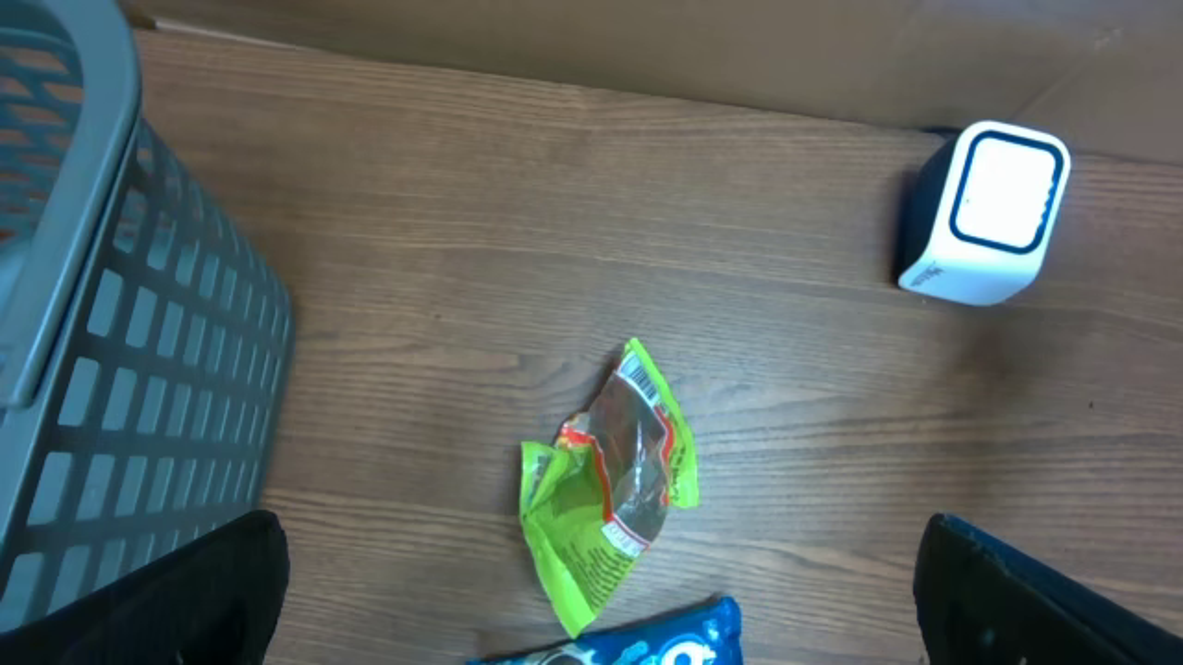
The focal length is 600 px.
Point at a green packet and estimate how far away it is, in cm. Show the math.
Position in the image: (605, 479)
Edge pixels: (532, 555), (681, 412)
Size in pixels = √((681 - 532)² + (555 - 412)²) = 207 px
Physical size ≈ 14.5 cm
Distance from the camera = focal length × physical size / size in pixels = 600 × 14.5 / 207 = 42.0 cm
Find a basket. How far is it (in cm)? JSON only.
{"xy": [145, 305], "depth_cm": 26.8}
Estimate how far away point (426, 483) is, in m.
0.456
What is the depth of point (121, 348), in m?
0.255
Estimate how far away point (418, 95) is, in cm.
53.8
